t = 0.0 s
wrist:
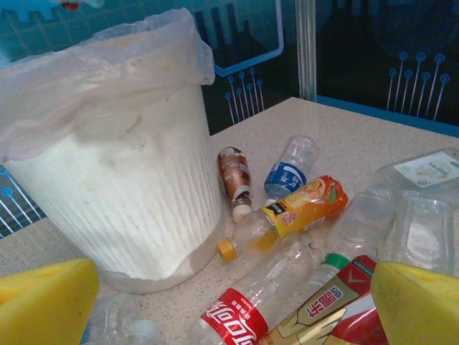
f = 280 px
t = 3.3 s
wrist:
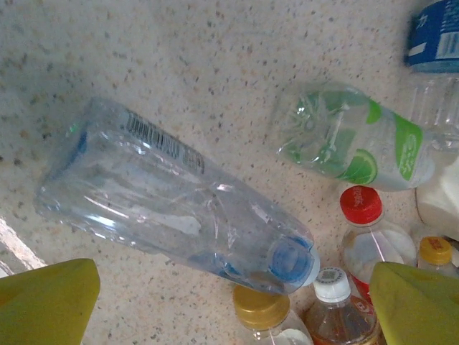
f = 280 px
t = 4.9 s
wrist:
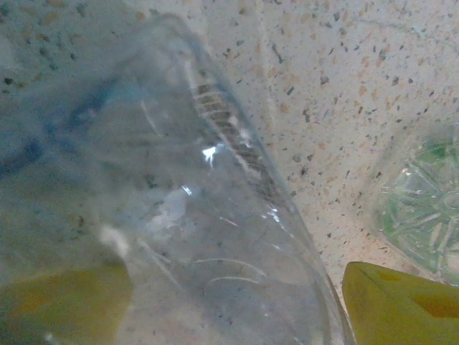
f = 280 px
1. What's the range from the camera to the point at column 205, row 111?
0.081 m
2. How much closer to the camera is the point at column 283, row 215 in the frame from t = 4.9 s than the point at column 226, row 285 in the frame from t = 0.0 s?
0.270 m
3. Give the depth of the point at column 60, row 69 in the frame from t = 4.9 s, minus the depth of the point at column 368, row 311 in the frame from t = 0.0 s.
-0.172 m
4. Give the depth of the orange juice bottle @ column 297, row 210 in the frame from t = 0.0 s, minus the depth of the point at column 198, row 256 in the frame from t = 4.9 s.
0.295 m
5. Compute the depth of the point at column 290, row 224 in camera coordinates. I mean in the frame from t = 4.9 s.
0.113 m
